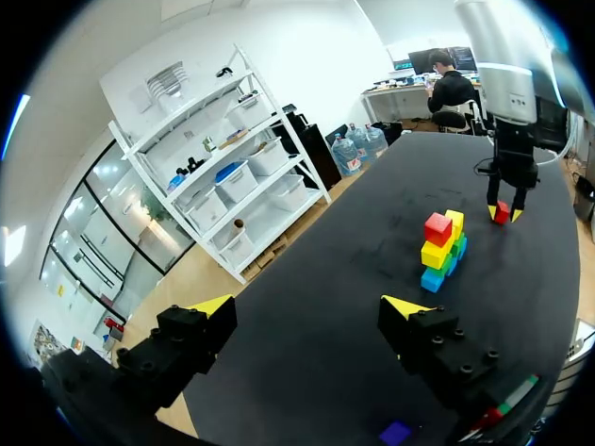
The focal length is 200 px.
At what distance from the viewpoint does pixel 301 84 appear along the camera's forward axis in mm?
1872

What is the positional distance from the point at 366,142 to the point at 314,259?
72.16 inches

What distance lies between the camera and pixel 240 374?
0.947 ft

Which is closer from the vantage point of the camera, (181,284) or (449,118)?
(449,118)

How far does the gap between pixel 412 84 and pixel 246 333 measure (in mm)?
2599

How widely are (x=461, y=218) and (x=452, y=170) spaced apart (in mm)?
304

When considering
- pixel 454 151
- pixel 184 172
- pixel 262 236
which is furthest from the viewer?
pixel 262 236

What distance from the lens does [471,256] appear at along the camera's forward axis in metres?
0.24

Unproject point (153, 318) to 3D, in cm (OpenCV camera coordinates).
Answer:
(-193.2, 124.4, 189.1)

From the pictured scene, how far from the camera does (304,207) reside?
1.79m

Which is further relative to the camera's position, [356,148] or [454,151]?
[356,148]

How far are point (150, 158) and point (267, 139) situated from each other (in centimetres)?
117.0

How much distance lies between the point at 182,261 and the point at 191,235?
1735 mm

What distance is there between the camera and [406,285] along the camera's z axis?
285mm

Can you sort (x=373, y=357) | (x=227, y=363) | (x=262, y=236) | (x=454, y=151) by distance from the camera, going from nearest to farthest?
(x=373, y=357)
(x=227, y=363)
(x=454, y=151)
(x=262, y=236)

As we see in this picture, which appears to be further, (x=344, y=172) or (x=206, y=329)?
(x=344, y=172)

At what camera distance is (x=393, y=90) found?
1.75 meters

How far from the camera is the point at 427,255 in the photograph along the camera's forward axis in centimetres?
22.1

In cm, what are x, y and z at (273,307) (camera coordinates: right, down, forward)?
(-5.1, 17.8, 38.9)

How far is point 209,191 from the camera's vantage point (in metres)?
1.33

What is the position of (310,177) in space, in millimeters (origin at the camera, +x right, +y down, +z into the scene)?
(122, -427, 1836)

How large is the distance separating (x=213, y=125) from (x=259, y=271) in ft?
4.59

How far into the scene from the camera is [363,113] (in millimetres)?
2361
